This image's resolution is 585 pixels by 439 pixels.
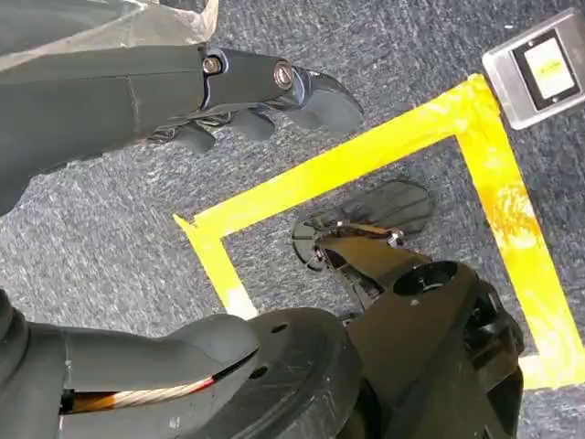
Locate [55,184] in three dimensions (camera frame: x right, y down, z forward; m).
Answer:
(-0.505, -0.075, 0.792)

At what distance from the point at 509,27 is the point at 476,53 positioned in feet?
0.162

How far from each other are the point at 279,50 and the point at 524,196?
0.439 metres

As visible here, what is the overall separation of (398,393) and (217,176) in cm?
58.6

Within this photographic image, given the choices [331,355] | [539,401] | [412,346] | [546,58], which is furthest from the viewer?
[539,401]

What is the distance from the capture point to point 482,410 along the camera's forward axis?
21.6 cm

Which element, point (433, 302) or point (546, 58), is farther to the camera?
point (546, 58)

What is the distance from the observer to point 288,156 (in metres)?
0.676

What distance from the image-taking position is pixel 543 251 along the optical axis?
0.633 metres

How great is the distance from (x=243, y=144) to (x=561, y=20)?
48.7 cm

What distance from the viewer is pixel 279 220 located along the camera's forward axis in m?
0.710

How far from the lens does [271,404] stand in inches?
5.33

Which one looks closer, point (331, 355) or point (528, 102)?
point (331, 355)

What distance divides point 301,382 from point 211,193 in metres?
0.613

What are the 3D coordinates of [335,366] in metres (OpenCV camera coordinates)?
(0.016, 0.056, 0.151)

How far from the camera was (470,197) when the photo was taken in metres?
0.632

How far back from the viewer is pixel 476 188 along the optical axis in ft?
2.058

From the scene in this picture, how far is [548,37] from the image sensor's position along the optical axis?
55.6 cm

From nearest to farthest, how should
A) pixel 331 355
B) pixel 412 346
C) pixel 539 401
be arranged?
pixel 331 355, pixel 412 346, pixel 539 401

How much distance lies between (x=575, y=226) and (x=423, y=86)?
308 millimetres

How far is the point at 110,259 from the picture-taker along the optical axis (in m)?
0.813

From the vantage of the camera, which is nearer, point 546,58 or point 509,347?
point 509,347

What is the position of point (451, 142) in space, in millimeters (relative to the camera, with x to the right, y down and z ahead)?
(240, -118, 616)
